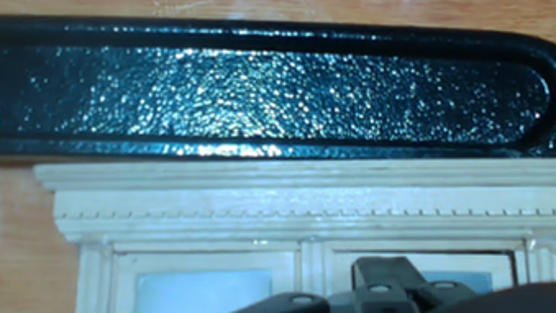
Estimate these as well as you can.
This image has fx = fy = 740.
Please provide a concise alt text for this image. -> A glossy, textured dark object lies on a wood-toned surface beside a white, cabinet-like piece with decorative molding.
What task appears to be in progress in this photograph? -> Possibly manipulating a white, cabinet-like object
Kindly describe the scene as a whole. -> A shiny dark object with a pebbled texture and a raised rim stretches across the upper part of the view, against a wood-toned surface. Below it is a white, cabinet-like structure with molded trim and pale blue panels. Dark parts, apparently belonging to the gripper, intrude at the bottom edge.
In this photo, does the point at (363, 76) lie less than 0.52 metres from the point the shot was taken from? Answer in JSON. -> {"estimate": true}
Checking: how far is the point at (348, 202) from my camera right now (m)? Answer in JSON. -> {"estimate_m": 0.214}
